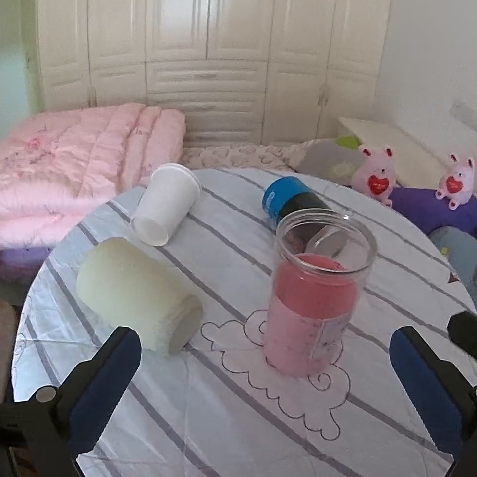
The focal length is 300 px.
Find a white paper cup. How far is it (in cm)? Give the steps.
Location: (172, 192)
Endpoints: (146, 244), (185, 166)
Span in the image = √((185 − 146)² + (244 − 166)²) = 87 px
True span ≈ 11.0 cm
Depth = focal length × true span / span in the image = 300 × 11.0 / 87 = 37.9 cm
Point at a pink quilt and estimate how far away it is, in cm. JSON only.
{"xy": [60, 165], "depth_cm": 83.7}
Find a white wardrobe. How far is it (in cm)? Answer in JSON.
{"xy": [249, 24], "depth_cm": 153.7}
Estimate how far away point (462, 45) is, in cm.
100.7
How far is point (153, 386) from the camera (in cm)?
22.5
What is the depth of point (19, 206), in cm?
70.0
